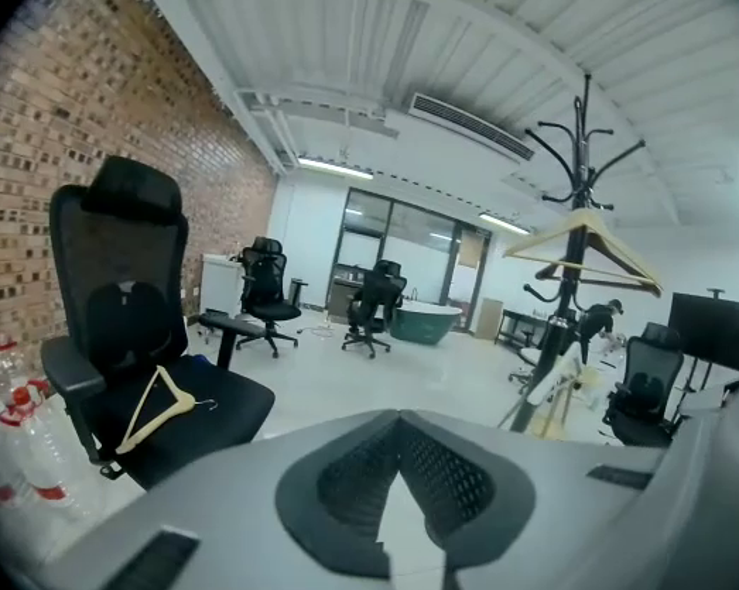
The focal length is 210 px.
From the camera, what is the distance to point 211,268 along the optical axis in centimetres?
307.0

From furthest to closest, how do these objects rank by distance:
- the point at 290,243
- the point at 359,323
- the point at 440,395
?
the point at 290,243, the point at 359,323, the point at 440,395

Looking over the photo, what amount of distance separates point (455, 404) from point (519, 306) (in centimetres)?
506.5

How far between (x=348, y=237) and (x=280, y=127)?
11.092ft

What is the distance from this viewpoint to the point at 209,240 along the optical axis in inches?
122.67

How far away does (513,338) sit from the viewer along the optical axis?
5.627m

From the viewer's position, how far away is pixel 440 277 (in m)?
6.659

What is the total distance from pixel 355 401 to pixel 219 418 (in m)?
1.662

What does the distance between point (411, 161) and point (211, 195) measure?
4.018 metres

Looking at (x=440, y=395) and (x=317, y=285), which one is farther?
(x=317, y=285)

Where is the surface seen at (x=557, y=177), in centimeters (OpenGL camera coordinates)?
(344.0, 228.7, -281.0)

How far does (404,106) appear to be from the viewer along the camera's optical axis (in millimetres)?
2561

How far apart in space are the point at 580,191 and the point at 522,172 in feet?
13.037

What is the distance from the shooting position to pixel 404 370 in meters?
3.114

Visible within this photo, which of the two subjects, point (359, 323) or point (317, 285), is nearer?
point (359, 323)

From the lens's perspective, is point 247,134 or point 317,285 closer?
point 247,134

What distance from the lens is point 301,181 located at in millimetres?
5571

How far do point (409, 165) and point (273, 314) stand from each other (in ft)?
14.454

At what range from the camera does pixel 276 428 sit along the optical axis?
1517 mm

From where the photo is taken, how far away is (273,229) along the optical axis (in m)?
5.599

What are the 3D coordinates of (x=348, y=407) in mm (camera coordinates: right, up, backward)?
(-233, -1125, -2005)

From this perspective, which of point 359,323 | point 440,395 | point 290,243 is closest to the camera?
point 440,395

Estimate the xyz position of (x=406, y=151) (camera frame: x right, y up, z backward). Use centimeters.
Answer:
(70.5, 305.4, -401.1)
